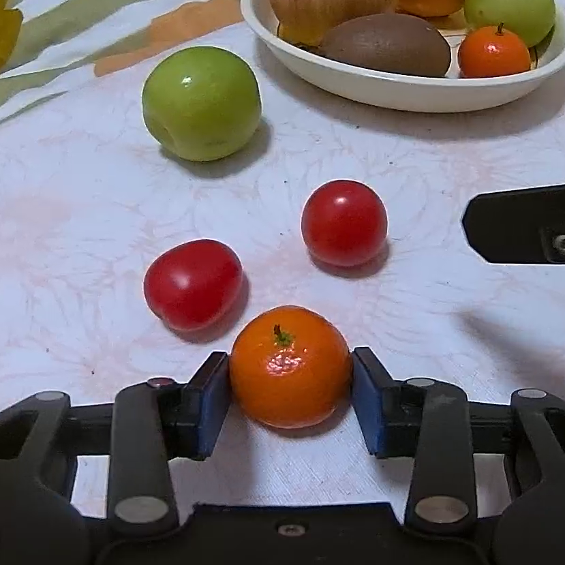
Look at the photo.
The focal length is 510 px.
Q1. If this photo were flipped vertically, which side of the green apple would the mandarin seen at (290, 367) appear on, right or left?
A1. Right

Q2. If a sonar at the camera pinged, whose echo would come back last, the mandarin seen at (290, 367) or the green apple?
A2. The green apple

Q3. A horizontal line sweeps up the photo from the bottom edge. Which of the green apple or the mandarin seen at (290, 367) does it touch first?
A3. The mandarin

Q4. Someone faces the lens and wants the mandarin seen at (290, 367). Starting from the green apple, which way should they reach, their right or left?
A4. Left

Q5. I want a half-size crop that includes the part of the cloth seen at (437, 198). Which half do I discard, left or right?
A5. Left

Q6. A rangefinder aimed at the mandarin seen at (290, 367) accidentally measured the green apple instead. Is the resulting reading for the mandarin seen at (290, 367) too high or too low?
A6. Too high

